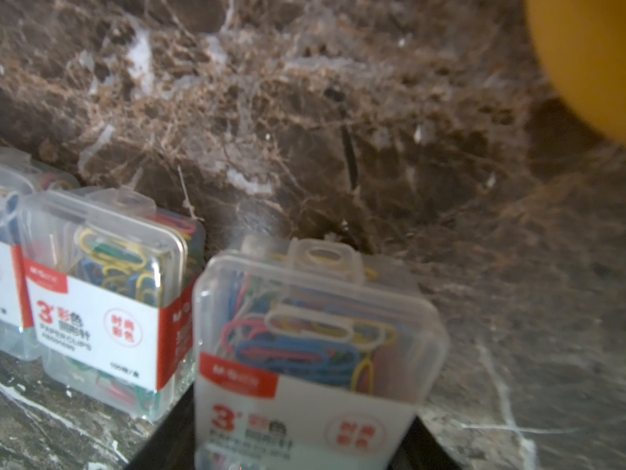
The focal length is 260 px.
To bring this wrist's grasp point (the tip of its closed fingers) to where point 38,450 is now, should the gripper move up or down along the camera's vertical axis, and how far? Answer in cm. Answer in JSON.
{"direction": "down", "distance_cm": 8.8}

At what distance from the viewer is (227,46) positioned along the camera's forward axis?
70 millimetres

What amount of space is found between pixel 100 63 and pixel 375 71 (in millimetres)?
84

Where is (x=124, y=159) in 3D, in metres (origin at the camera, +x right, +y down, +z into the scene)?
(-0.066, -0.025, 0.086)

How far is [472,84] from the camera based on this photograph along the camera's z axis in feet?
0.218

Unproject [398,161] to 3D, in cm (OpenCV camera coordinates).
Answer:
(2.3, -1.9, 7.4)

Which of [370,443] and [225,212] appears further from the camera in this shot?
[225,212]

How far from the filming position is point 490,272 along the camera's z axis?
0.264 ft

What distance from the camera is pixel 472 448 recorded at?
10.2 centimetres

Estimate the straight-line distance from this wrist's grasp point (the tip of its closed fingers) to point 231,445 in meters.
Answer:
0.035

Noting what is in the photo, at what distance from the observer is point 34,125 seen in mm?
86

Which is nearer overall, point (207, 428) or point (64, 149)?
point (207, 428)

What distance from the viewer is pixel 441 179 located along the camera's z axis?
0.074 meters

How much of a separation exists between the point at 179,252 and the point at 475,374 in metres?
0.101

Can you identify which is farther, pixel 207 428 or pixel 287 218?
pixel 287 218

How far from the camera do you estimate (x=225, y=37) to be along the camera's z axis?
70mm

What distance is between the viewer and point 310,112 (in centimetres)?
7.3

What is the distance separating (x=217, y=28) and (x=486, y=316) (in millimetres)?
110

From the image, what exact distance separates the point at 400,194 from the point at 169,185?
7.5cm

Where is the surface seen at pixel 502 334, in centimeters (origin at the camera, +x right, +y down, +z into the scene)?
(5.7, 2.8, 8.6)

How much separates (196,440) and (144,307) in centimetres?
3.6

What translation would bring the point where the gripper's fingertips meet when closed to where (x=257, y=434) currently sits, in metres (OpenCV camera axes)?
(-0.005, -0.007, -0.034)

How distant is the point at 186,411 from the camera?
0.068m

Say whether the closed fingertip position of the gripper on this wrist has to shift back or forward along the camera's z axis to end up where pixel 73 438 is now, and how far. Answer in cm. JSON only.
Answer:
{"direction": "forward", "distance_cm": 5.5}

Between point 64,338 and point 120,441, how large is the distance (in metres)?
0.103
